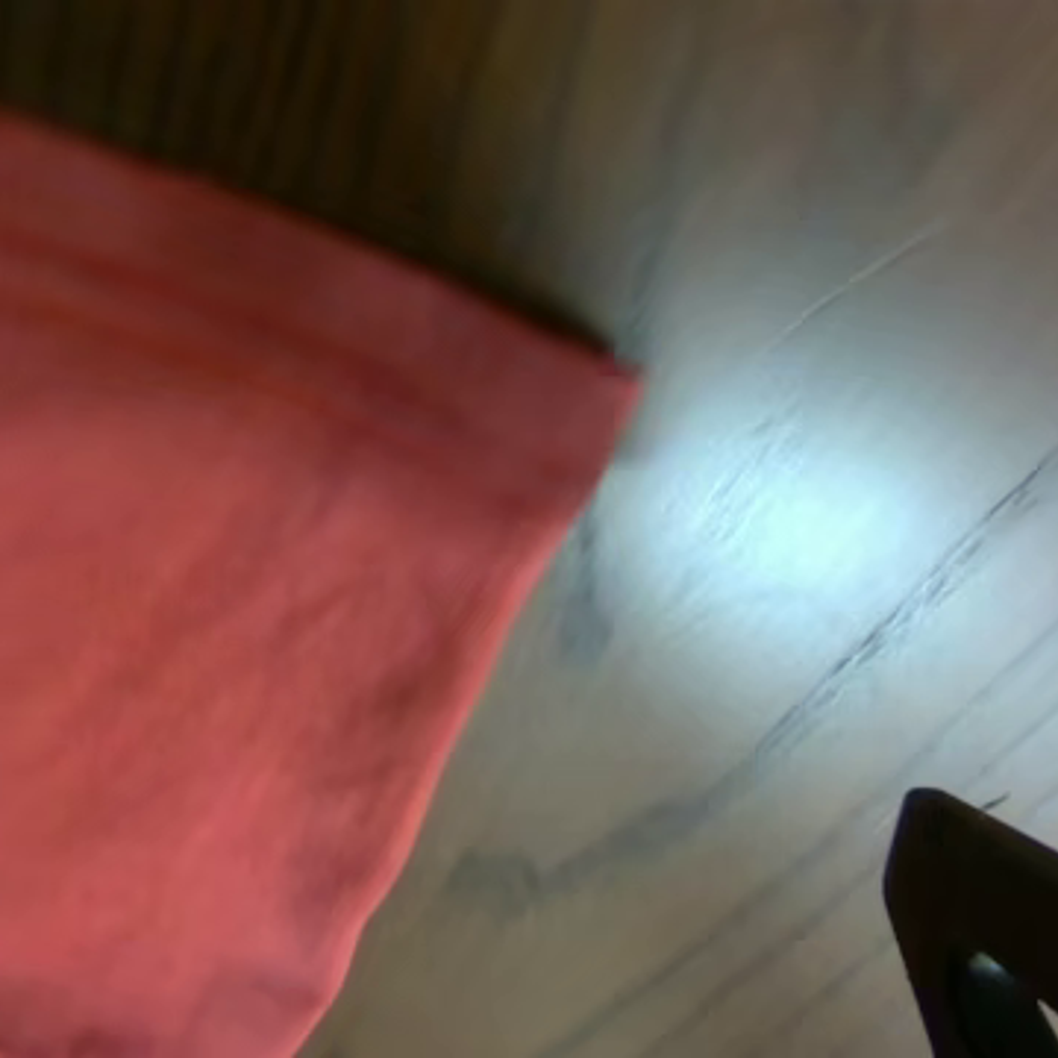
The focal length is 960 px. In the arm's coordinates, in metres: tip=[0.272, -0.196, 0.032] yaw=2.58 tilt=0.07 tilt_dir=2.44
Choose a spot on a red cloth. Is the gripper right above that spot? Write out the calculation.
Red cloth: at (36, 489)
Where the gripper would land: (396, 637)
Error right in the picture ≈ -0.046 m
Error up in the picture ≈ 0.024 m
Picture right, in the arm's axes = (cos(yaw), sin(yaw)) = (cos(2.58), sin(2.58)) = (-0.846, 0.533)
Picture up, in the arm's axes = (-sin(yaw), cos(yaw)) = (-0.533, -0.846)
Move = error right * picture right + error up * picture up = -0.046 * (-0.846, 0.533) + 0.024 * (-0.533, -0.846) = (0.026, -0.045) m
Goal = tip + move = (0.272, -0.196) + (0.026, -0.045) = (0.298, -0.241) m
Length of the move = sqrt(0.026^2 + (-0.045)^2) = 0.052 m
Lined up (within 0.02 m)? 0.052 >= 0.02, so no
